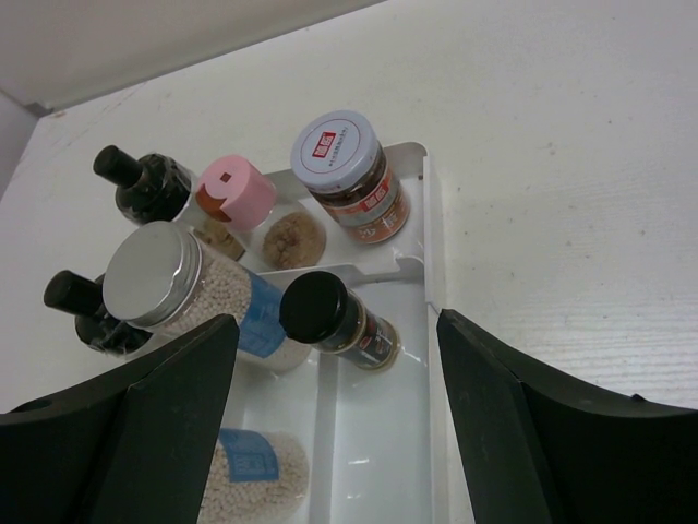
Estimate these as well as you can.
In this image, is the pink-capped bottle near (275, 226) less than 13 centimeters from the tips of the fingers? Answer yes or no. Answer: no
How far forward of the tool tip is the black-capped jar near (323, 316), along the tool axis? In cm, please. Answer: 4.4 centimeters
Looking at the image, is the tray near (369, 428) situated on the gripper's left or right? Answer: right
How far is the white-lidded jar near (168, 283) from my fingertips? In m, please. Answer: 0.110 meters
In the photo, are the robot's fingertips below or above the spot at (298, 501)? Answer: above
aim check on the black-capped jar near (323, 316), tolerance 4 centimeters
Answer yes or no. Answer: no
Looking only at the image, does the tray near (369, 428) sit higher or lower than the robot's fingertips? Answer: lower
